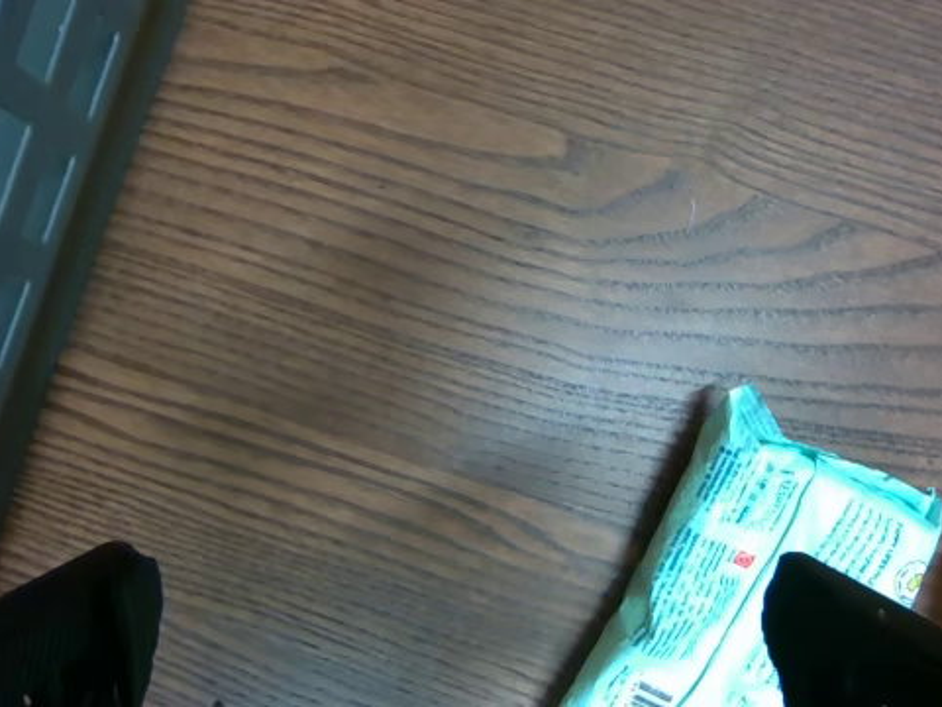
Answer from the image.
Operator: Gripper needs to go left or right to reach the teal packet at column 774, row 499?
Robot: I'm going with right.
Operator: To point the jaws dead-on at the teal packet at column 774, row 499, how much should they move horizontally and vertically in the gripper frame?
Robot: It's 9.2 centimetres to the right and 4.5 centimetres down in the gripper's frame.
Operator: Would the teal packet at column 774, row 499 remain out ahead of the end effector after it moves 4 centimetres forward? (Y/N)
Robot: Y
